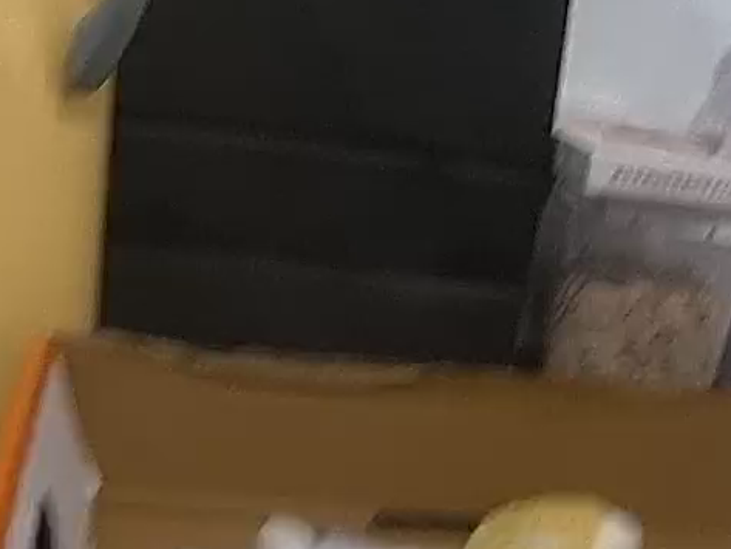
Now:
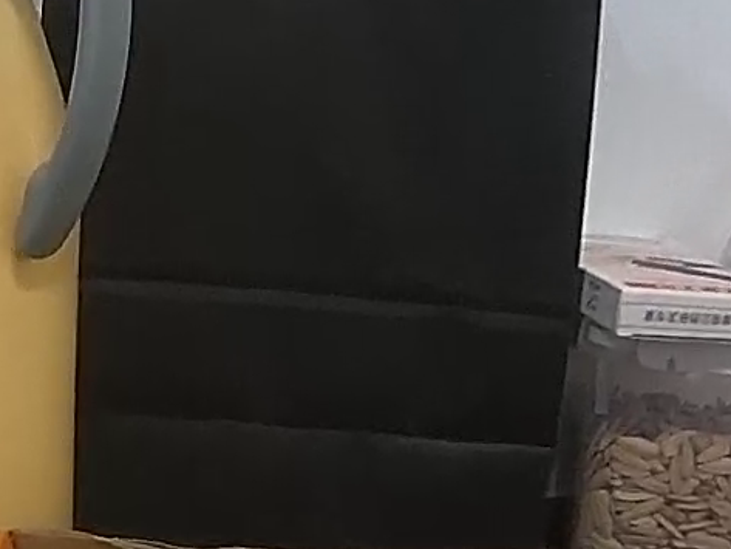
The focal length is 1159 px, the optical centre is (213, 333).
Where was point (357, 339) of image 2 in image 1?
[352, 185]
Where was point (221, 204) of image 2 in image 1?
[233, 59]
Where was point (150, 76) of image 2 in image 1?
out of view
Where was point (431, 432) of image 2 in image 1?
[416, 273]
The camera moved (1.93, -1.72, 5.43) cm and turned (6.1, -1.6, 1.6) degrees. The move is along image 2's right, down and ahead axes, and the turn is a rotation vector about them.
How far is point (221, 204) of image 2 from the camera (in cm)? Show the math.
In image 1: (233, 59)
Lens distortion: small
Corrected for the turn = (233, 59) rotated by (-6.1, 1.6, -1.6) degrees = (259, 186)
Parallax in x = 259 - 221 = 38 px
Pixels from centre = 259 - 213 = 46 px
Depth = (focal length * move right - pixels from centre * move ahead) / parallax = (1159 * 1.93 - 46 * 5.43) / 38 = (2236.87 - 249.78) / 38 = 1987.09 / 38 = 52.3 cm
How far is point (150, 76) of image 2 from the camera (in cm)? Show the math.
In image 1: out of view, so can't triangulate
Depth by eye ~ 50.7 cm
